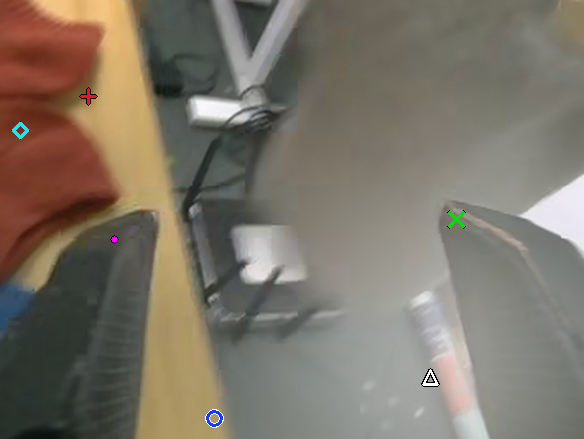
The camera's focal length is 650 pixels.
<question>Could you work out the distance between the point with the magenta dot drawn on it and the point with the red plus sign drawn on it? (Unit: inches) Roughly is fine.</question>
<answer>As the crow flies, the point with the magenta dot drawn on it to the point with the red plus sign drawn on it is 10 in.</answer>
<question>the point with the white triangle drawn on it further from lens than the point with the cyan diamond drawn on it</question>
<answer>Yes.</answer>
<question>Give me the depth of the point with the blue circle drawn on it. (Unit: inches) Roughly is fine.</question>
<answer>The z-distance from the camera to the point with the blue circle drawn on it is 10 in.</answer>
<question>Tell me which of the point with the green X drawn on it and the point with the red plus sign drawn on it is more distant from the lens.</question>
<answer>As for the point with the green X drawn on it and the point with the red plus sign drawn on it, the farther away is the point with the red plus sign drawn on it.</answer>
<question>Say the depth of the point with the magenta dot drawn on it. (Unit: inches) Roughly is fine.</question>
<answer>The range from the camera to the point with the magenta dot drawn on it is 3 in.</answer>
